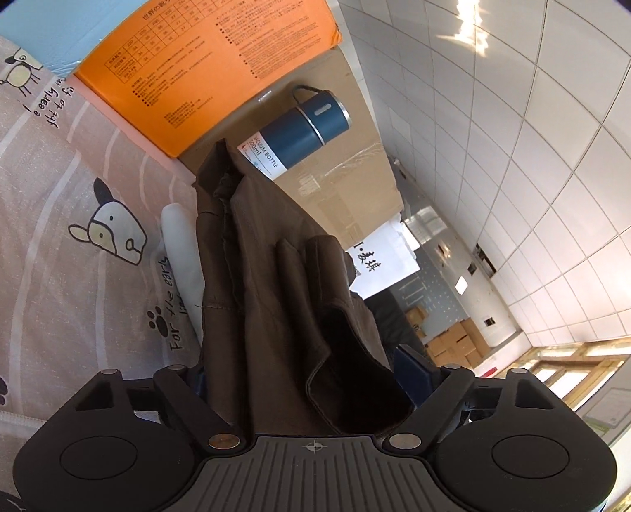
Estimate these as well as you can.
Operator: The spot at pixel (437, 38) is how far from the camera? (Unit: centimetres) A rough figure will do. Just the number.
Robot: 213
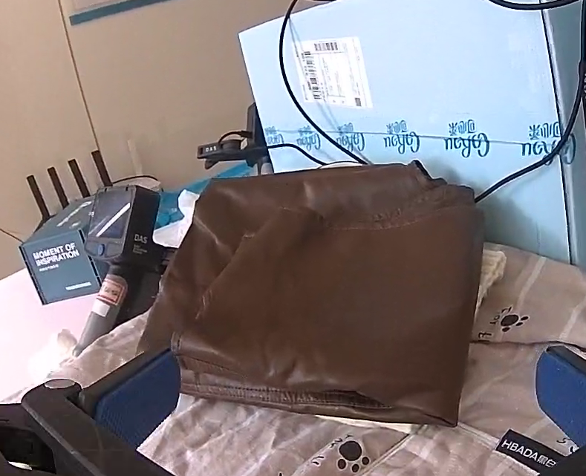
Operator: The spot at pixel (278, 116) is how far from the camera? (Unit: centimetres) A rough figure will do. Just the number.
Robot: 68
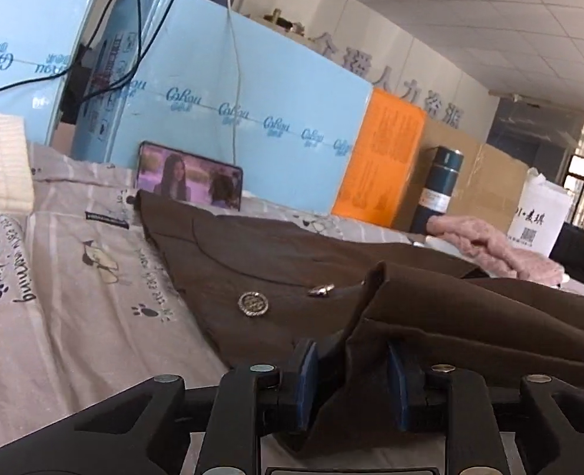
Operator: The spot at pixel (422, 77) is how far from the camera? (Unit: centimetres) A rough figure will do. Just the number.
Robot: 525
